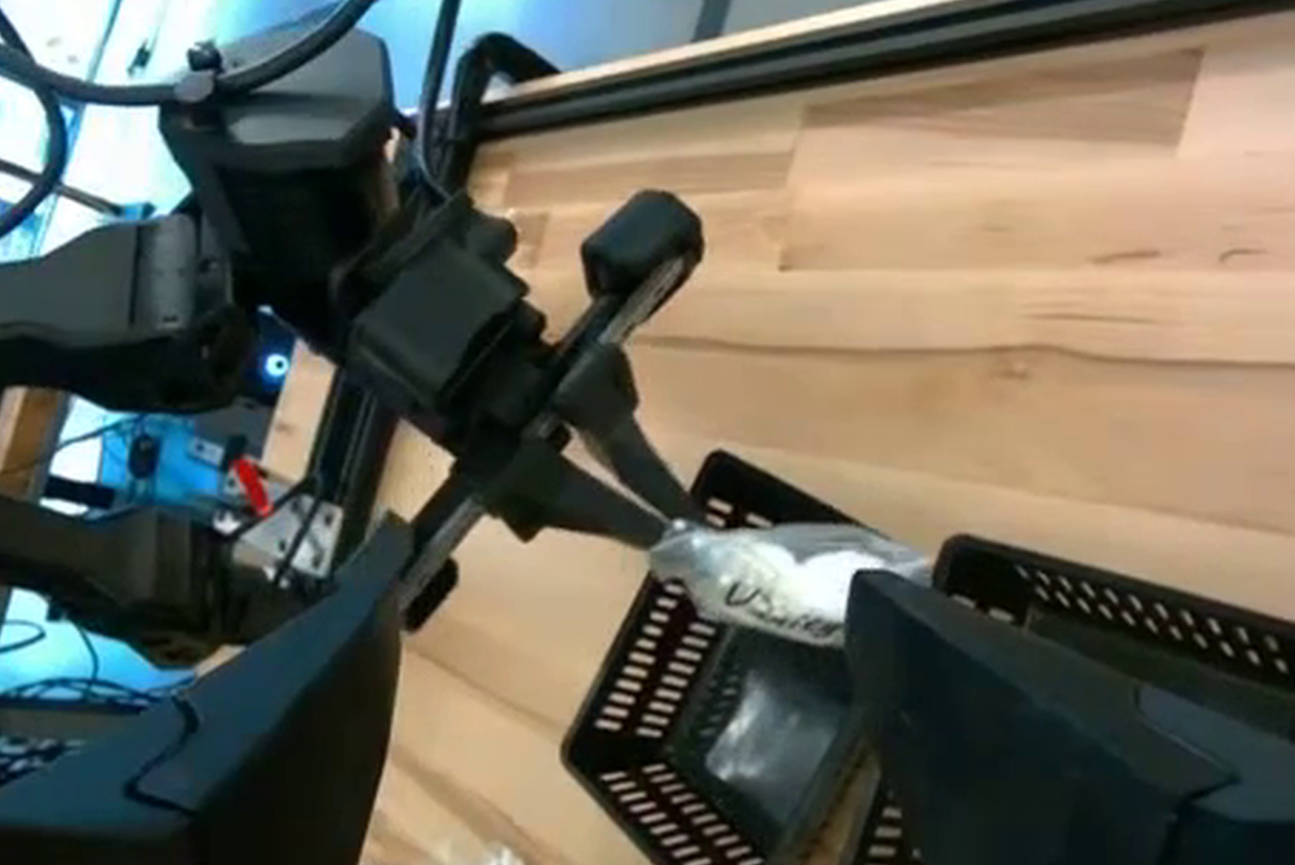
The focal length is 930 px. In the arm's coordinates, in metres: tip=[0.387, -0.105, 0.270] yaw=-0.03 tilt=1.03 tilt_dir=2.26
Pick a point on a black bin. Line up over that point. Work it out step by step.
Black bin: at (714, 740)
Where the gripper would land: (1257, 731)
Gap right in the image ≈ -0.199 m
Gap up in the image ≈ 0.005 m
Image right, in the arm's axes = (cos(yaw), sin(yaw)) = (cos(-0.03), sin(-0.03)) = (1.000, -0.030)
Image up, in the arm's axes = (-sin(yaw), cos(yaw)) = (0.030, 1.000)
Move = gap right × image right + gap up × image up = -0.199 × (1.000, -0.030) + 0.005 × (0.030, 1.000) = (-0.199, 0.011) m
New position = tip + move = (0.387, -0.105) + (-0.199, 0.011) = (0.188, -0.094) m
Length of the move = √((-0.199)² + 0.011²) = 0.199 m
Already lined up (within 0.02 m)? 0.199 ≥ 0.02, so no
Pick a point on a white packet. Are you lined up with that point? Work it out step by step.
White packet: at (765, 575)
Where the gripper would land: (1257, 731)
Gap right in the image ≈ -0.106 m
Gap up in the image ≈ 0.051 m
Image right, in the arm's axes = (cos(yaw), sin(yaw)) = (cos(-0.03), sin(-0.03)) = (1.000, -0.030)
Image up, in the arm's axes = (-sin(yaw), cos(yaw)) = (0.030, 1.000)
Move = gap right × image right + gap up × image up = -0.106 × (1.000, -0.030) + 0.051 × (0.030, 1.000) = (-0.104, 0.054) m
New position = tip + move = (0.387, -0.105) + (-0.104, 0.054) = (0.283, -0.051) m
Length of the move = √((-0.104)² + 0.054²) = 0.117 m
Lined up (within 0.02 m)? 0.117 ≥ 0.02, so no
